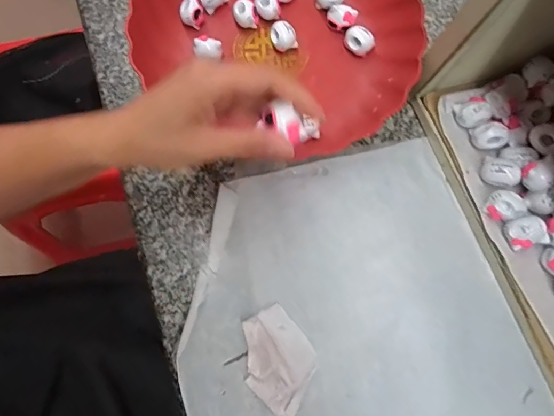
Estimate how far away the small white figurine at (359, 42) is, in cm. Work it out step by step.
Edge pixels: (360, 25), (360, 57)
Physical size ≈ 2.9 cm
Apparent size = 57 − 25 = 32 px
Focal length ≈ 410 px
Depth = focal length × physical size ÷ apparent size = 410 × 2.9 ÷ 32 = 37.2 cm
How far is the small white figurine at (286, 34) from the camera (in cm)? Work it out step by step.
Edge pixels: (277, 20), (287, 51)
Physical size ≈ 3.0 cm
Apparent size = √((287 − 277)² + (51 − 20)²) = 33 px
Depth = focal length × physical size ÷ apparent size = 410 × 3.0 ÷ 33 = 37.3 cm
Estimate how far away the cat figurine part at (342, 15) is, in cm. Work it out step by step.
Edge pixels: (326, 16), (357, 16)
Physical size ≈ 2.9 cm
Apparent size = 357 − 326 = 31 px
Depth = focal length × physical size ÷ apparent size = 410 × 2.9 ÷ 31 = 38.4 cm
